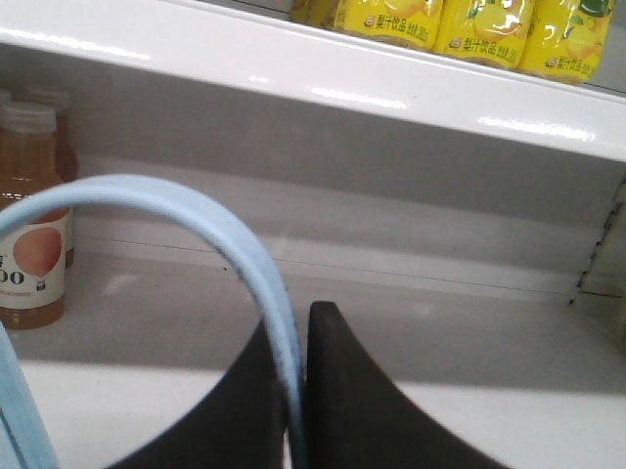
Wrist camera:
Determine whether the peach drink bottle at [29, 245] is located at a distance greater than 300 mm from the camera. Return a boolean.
True
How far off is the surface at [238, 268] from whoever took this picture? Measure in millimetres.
99 mm
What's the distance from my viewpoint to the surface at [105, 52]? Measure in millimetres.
190 mm
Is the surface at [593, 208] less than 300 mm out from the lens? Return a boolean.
False
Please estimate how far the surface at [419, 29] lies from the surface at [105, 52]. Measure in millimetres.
192 mm
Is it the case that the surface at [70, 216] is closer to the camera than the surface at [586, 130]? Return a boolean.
False
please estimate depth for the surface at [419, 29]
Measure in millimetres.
300 mm
